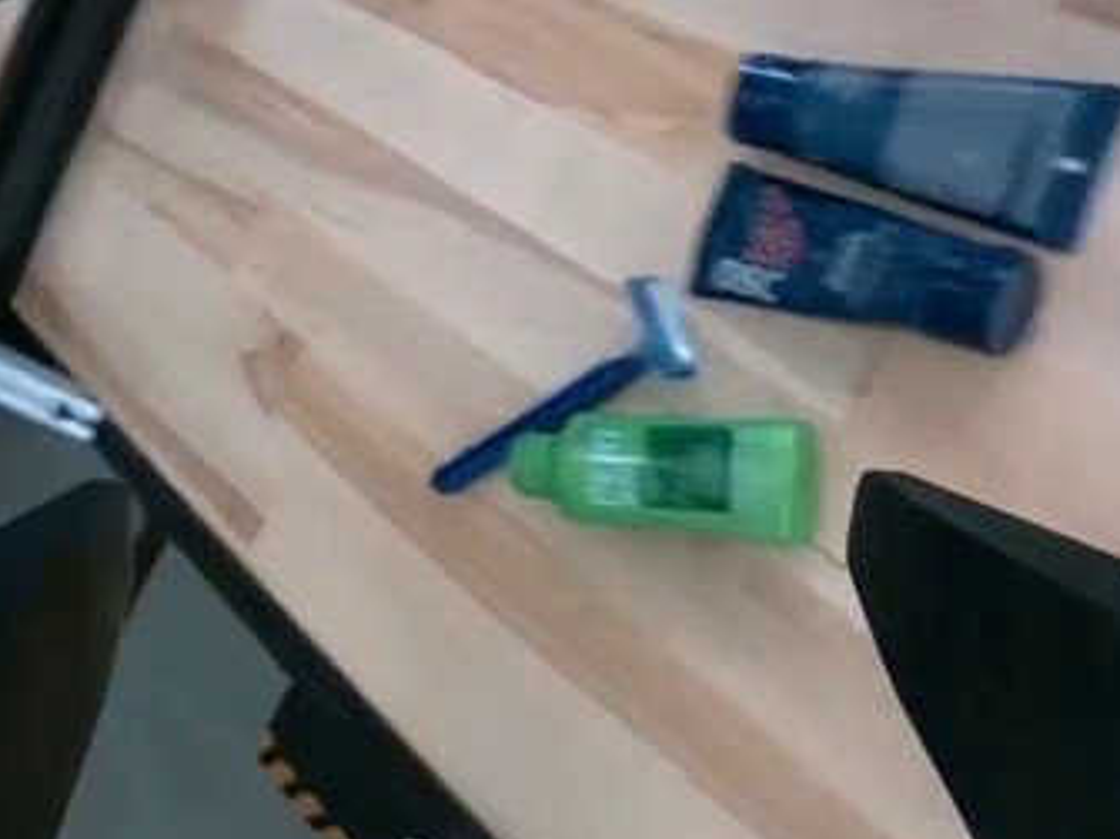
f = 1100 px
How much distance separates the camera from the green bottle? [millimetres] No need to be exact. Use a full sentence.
Measured from the camera, the green bottle is 335mm away.
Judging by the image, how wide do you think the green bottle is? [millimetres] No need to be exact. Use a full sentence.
The green bottle measures 32mm across.
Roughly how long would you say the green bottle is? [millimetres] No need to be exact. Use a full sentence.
The estimated length of the green bottle is 99mm.
